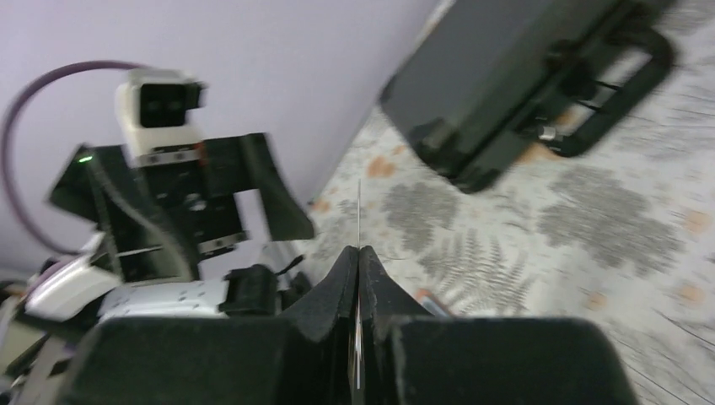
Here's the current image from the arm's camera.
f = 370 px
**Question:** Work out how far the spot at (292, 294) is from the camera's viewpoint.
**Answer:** The spot at (292, 294) sits about 0.590 meters away.

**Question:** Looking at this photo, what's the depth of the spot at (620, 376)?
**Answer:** I'd say 0.030 meters.

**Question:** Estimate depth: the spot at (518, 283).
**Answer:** 0.368 meters from the camera.

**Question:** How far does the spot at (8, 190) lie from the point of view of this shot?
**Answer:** 0.630 meters.

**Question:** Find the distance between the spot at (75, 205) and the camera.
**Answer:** Close to 0.318 meters.

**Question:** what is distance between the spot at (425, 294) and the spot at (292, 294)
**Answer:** Roughly 0.239 meters.

